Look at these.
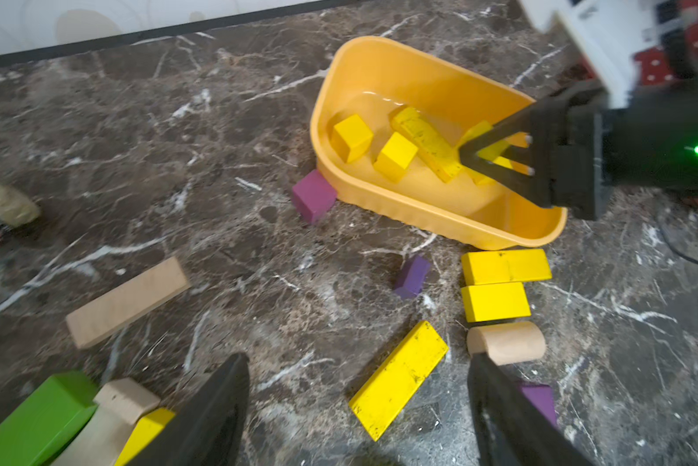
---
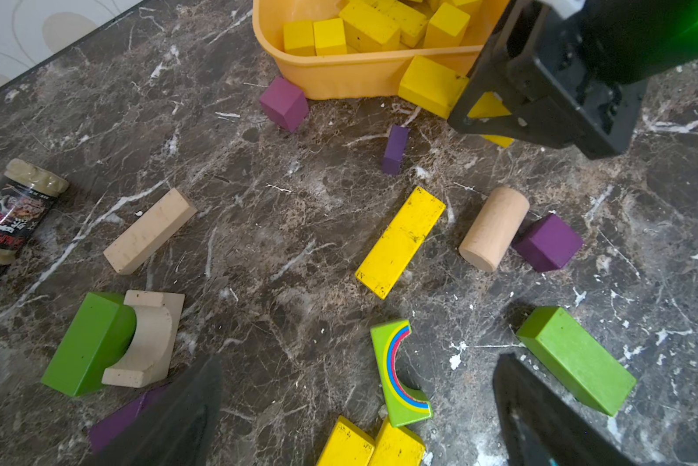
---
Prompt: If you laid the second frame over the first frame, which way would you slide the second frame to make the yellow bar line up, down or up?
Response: down

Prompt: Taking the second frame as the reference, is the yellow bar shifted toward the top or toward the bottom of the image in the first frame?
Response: toward the bottom

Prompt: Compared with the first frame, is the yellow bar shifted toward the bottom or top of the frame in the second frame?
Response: top

